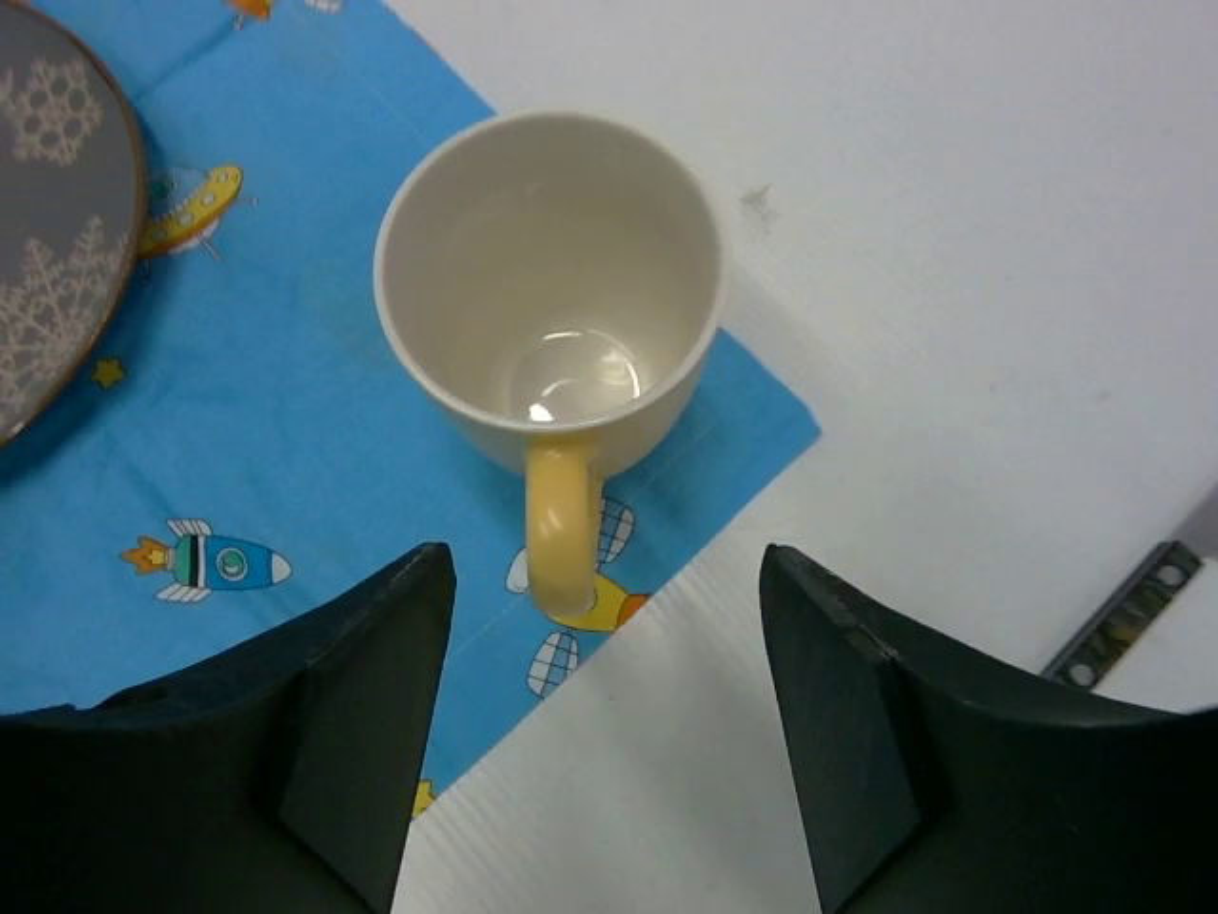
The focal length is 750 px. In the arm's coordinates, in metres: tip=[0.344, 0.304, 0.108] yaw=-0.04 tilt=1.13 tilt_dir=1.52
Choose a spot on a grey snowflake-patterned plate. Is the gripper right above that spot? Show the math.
Grey snowflake-patterned plate: pixel (58, 229)
Going straight down, the gripper lands at: (602, 571)
Offset right in the image ≈ -0.197 m
Offset up in the image ≈ 0.132 m
Image right, in the arm's axes = (cos(yaw), sin(yaw)) = (cos(-0.04), sin(-0.04)) = (0.999, -0.040)
Image up, in the arm's axes = (-sin(yaw), cos(yaw)) = (0.040, 0.999)
Move = offset right * image right + offset up * image up = -0.197 * (0.999, -0.040) + 0.132 * (0.040, 0.999) = (-0.192, 0.140) m
New position = tip + move = (0.344, 0.304) + (-0.192, 0.140) = (0.152, 0.444) m
Length of the move = sqrt((-0.192)^2 + 0.140^2) = 0.238 m
Lined up (within 0.02 m)? 0.238 >= 0.02, so no
